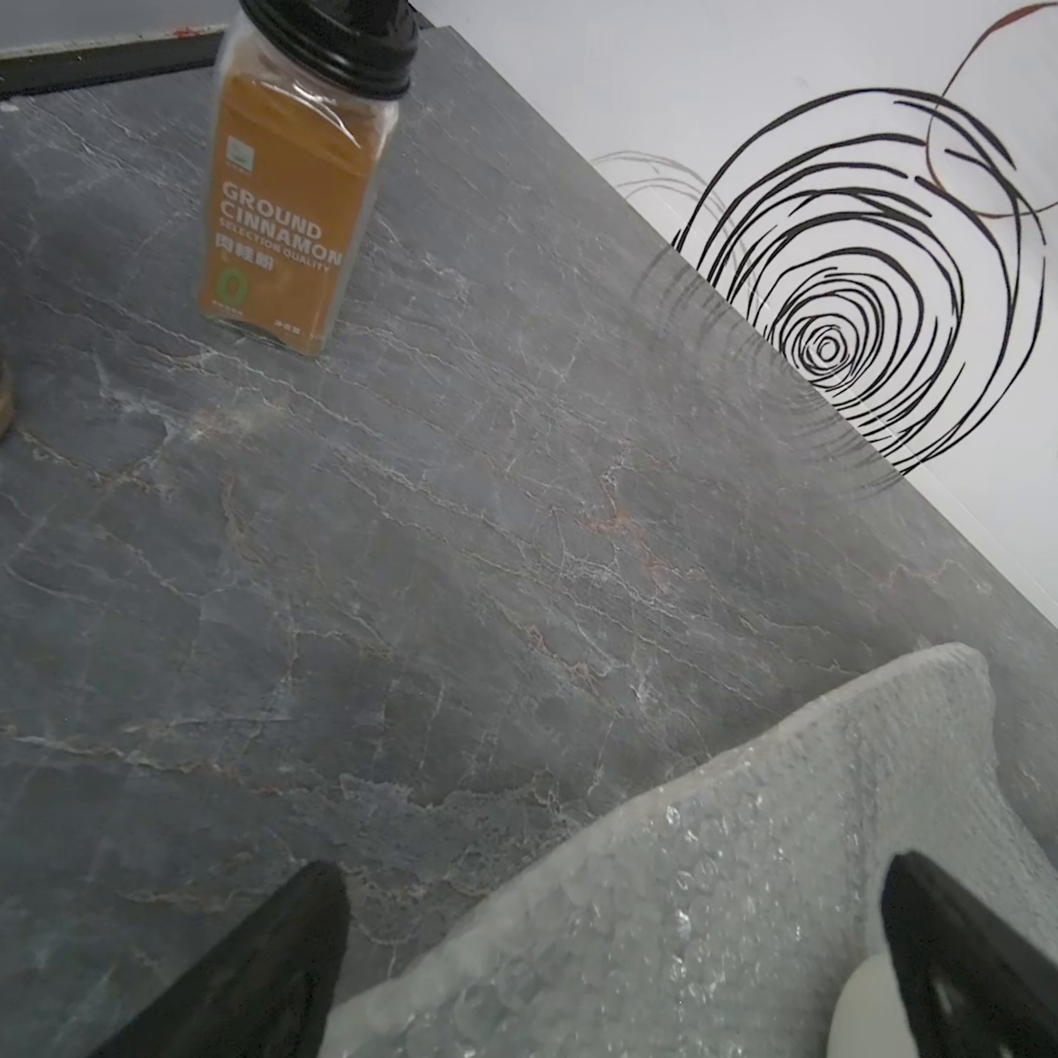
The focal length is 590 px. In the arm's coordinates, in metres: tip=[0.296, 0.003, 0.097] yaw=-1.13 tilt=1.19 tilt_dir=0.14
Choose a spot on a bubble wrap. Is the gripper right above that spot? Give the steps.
Bubble wrap: pixel (752, 949)
Spot straight below the gripper: (397, 916)
Gap right in the image ≈ 0.127 m
Gap up in the image ≈ -0.005 m
Image right, in the arm's axes = (cos(yaw), sin(yaw)) = (cos(-1.13), sin(-1.13)) = (0.427, -0.904)
Image up, in the arm's axes = (-sin(yaw), cos(yaw)) = (0.904, 0.427)
Move = gap right · image right + gap up · image up = 0.127 · (0.427, -0.904) + (-0.005) · (0.904, 0.427) = (0.050, -0.117) m
Goal = tip + move = (0.296, 0.003) + (0.050, -0.117) = (0.346, -0.114) m
Distance to move = √(0.050² + (-0.117)²) = 0.127 m
Lined up (within 0.02 m)? 0.127 ≥ 0.02, so no
